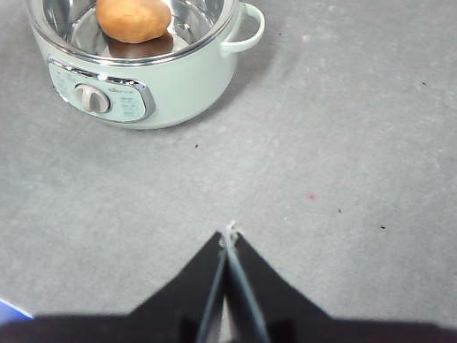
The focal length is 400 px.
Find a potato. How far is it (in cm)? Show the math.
Pixel: (132, 16)
Edge pixels: (96, 16), (171, 16)
Size in pixels = 171 - 96 = 75 px
Physical size ~ 9.0 cm
Distance from the camera = focal length * physical size / size in pixels = 400 * 9.0 / 75 = 48.0 cm
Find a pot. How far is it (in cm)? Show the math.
Pixel: (154, 84)
Edge pixels: (36, 40), (258, 40)
Size in pixels = 258 - 36 = 222 px
Physical size ~ 24.0 cm
Distance from the camera = focal length * physical size / size in pixels = 400 * 24.0 / 222 = 43.2 cm
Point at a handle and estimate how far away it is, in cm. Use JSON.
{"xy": [230, 47], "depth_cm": 44.5}
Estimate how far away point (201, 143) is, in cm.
51.8
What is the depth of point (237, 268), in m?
0.102
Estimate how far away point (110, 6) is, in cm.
48.0
